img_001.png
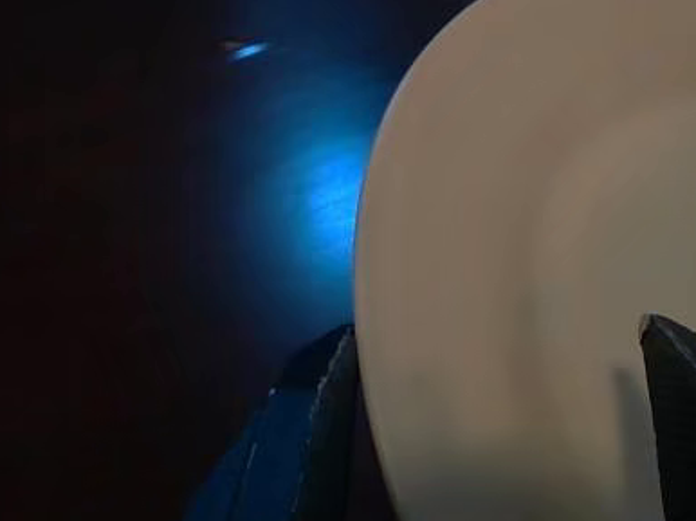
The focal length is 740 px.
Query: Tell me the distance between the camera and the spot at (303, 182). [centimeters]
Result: It's 27.2 centimetres away.
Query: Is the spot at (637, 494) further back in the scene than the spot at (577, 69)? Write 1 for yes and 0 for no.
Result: 0
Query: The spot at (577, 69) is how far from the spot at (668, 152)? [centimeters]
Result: It comes to 2.9 centimetres.
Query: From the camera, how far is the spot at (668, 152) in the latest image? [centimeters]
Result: Depth: 16.4 centimetres.
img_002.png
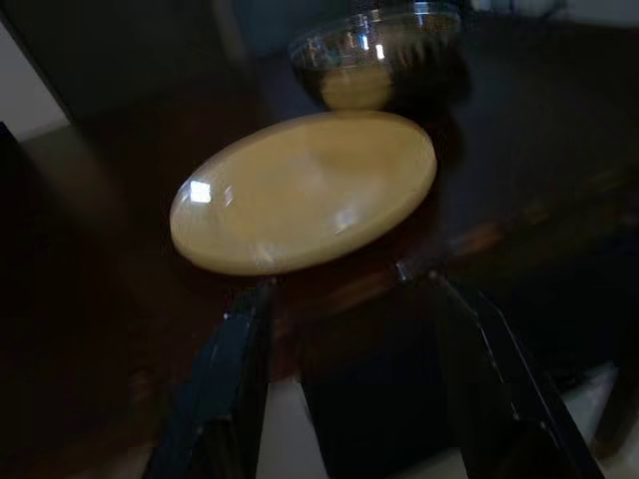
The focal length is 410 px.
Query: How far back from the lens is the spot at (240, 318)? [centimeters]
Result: Roughly 8.4 centimetres.
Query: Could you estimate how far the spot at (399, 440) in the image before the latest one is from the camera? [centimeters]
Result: It's about 9.7 centimetres away.
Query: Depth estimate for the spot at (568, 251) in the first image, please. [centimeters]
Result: It's 14.6 centimetres away.
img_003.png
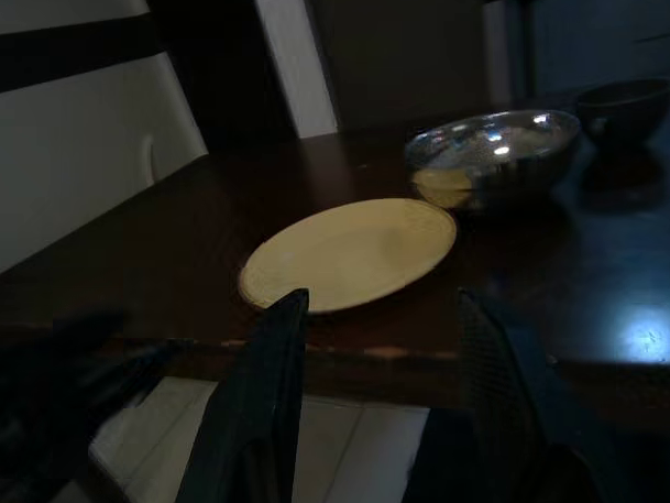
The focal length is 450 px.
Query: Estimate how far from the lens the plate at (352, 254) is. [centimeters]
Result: Somewhere near 41.4 centimetres.
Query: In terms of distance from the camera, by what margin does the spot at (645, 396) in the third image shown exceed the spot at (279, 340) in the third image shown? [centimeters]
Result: The gap is 15.7 centimetres.
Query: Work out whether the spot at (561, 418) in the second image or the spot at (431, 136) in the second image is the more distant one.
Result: The spot at (431, 136) in the second image is deeper.
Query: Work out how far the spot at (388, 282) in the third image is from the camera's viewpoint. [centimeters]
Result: It's 35.4 centimetres away.
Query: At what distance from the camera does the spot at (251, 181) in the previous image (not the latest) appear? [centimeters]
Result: About 33.9 centimetres.
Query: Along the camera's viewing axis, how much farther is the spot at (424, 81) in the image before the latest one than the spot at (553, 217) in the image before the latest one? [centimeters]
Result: 11.7 centimetres, approximately.
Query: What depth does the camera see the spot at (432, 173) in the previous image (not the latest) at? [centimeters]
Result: I'd say 26.8 centimetres.
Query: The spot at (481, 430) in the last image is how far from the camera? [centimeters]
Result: About 8.6 centimetres from the camera.
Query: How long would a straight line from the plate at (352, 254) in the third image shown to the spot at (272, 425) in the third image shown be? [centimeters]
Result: Around 35.0 centimetres.
